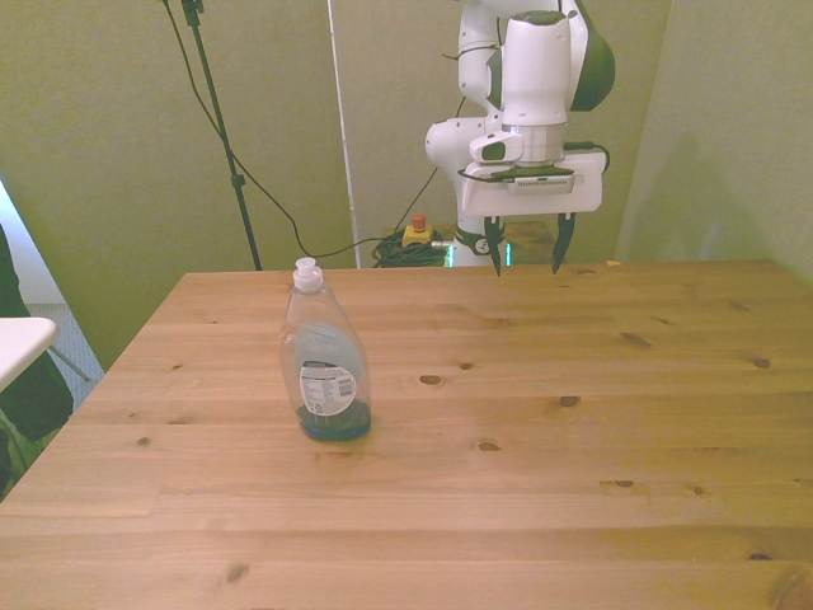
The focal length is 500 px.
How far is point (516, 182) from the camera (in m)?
0.692
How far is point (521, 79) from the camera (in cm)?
61.6
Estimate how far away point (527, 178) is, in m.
0.690
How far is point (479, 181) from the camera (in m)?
0.689
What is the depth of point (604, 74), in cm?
68.1
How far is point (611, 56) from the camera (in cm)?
68.9
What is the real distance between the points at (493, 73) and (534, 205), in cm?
18.6
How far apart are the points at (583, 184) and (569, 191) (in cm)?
2.0
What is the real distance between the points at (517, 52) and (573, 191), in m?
0.198
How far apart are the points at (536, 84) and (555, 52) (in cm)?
4.0
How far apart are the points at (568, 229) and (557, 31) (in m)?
0.260
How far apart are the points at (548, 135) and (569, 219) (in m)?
0.135
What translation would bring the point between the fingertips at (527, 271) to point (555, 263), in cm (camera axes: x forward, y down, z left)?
-1.5, -1.0, -3.9
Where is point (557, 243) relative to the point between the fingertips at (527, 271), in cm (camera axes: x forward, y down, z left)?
-2.9, -4.0, -3.6
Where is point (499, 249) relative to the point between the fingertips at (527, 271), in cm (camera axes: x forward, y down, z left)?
-2.6, -3.0, 4.8
